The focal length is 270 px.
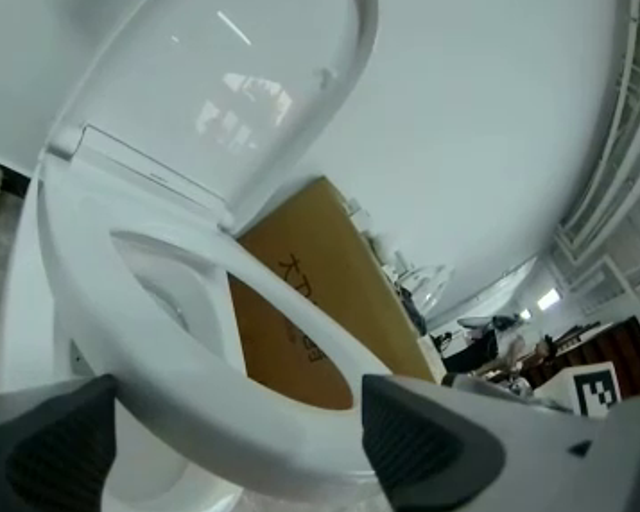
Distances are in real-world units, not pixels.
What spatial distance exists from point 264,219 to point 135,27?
2.539ft

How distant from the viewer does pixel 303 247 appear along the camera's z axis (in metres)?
0.845

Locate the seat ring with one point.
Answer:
(207, 375)

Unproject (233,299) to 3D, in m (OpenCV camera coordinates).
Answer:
(-0.295, 0.157, 0.905)

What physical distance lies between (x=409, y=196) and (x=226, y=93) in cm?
103.2

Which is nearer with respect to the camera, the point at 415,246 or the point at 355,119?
the point at 355,119

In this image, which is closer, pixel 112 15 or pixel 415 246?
pixel 112 15

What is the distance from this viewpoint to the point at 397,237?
1.517 meters

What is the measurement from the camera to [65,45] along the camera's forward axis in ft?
1.010

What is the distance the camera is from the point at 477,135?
3.598 ft

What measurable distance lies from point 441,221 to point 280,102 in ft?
4.488

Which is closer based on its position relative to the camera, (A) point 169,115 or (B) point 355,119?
(A) point 169,115

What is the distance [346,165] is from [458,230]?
117.1 centimetres

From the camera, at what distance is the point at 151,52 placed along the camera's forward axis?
0.267 meters

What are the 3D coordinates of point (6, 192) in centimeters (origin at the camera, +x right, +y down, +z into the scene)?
(-88.4, -19.1, 43.4)

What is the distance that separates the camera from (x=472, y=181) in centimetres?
137.0

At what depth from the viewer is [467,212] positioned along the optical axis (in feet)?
5.317

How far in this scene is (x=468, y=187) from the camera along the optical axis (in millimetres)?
1400
